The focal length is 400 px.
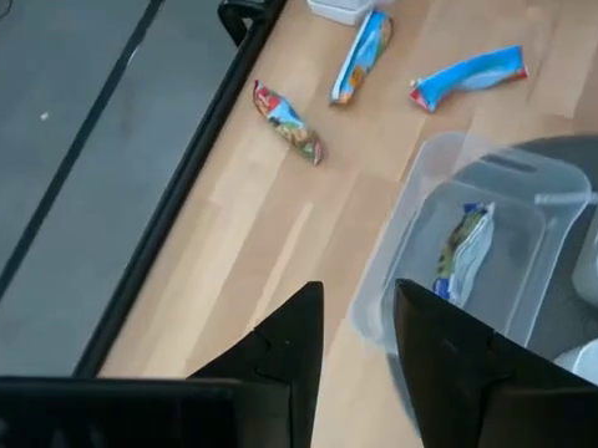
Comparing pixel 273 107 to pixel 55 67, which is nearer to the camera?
pixel 273 107

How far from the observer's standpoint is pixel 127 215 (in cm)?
163.5

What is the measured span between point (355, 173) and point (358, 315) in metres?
0.160

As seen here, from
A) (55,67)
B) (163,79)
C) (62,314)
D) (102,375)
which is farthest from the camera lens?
(55,67)

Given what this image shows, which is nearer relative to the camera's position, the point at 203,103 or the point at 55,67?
the point at 203,103

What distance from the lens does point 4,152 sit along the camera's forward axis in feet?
6.426

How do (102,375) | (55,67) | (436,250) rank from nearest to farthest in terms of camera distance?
(436,250)
(102,375)
(55,67)

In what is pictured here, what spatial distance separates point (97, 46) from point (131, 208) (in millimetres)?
924

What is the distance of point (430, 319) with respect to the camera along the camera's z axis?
0.259ft

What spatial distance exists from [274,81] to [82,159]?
5.148 feet

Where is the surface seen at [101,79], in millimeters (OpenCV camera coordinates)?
(-926, -682, 1912)

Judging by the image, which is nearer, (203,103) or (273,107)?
(273,107)

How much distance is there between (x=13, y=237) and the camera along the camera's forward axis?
5.874 feet

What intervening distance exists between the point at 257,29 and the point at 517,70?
1.089 ft

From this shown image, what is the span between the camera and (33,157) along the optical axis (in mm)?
1894

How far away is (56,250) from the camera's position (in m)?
1.694

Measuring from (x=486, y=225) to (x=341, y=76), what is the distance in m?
0.239

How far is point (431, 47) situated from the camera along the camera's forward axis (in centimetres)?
48.4

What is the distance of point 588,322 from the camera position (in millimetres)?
355

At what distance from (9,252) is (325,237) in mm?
1852

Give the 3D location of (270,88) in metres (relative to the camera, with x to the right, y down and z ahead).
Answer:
(-0.036, -0.177, 0.530)

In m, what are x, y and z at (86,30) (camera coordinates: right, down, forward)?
(-1.064, -0.972, 2.041)

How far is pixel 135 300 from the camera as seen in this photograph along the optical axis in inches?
19.45
